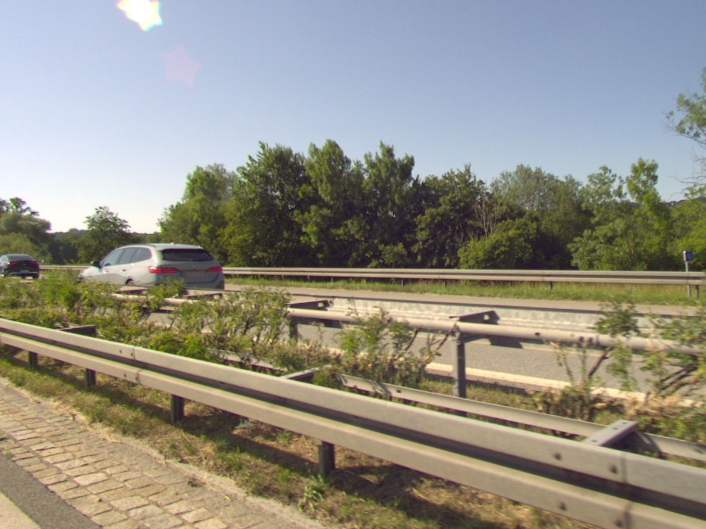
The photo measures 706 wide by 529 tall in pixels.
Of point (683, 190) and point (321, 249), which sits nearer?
point (683, 190)

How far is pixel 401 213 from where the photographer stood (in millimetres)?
51188

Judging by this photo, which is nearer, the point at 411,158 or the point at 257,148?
the point at 411,158

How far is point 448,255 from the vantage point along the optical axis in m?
48.3

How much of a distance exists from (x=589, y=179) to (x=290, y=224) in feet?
93.6

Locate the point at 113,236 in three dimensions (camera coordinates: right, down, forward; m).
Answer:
(-28.46, -3.29, 75.29)

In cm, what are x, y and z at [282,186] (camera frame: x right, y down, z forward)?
(-641, -700, 5591)

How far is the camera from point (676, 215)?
3136cm

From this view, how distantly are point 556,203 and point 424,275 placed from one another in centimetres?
3711

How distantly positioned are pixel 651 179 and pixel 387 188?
23.4m

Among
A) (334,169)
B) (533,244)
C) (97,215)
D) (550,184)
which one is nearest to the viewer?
(533,244)

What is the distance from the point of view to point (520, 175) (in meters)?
56.6

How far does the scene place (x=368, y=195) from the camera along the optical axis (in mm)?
51039

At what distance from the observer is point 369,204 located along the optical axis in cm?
5184

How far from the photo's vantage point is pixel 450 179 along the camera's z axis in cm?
5198

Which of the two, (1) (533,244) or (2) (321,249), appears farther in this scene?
(2) (321,249)

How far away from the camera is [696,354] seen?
9.64 ft

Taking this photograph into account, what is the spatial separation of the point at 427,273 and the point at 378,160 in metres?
32.3

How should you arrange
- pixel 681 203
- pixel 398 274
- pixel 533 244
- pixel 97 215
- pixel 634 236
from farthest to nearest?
pixel 97 215 > pixel 533 244 > pixel 634 236 > pixel 681 203 > pixel 398 274

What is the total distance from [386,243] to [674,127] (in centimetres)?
2411

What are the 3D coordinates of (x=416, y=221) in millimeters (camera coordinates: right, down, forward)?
(5335, -3425, 49007)

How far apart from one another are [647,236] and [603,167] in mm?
5114

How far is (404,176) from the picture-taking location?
51605 mm
